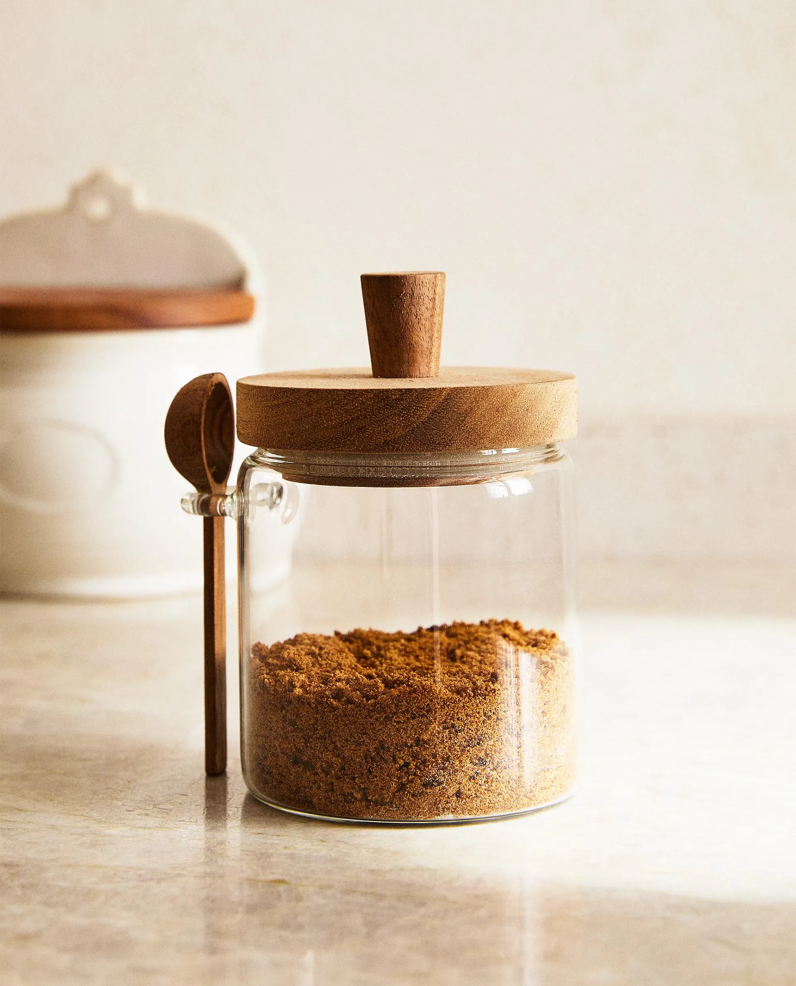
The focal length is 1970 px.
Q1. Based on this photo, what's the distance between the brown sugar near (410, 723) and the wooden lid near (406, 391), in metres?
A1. My estimate is 0.091 m.

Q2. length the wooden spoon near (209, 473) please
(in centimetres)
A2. 11.7 cm end to end.

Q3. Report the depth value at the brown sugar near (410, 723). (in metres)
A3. I'd say 0.535 m.

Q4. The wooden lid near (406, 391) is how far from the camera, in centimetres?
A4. I'd say 51.8 cm.

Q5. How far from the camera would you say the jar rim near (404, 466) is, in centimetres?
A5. About 53.2 cm.

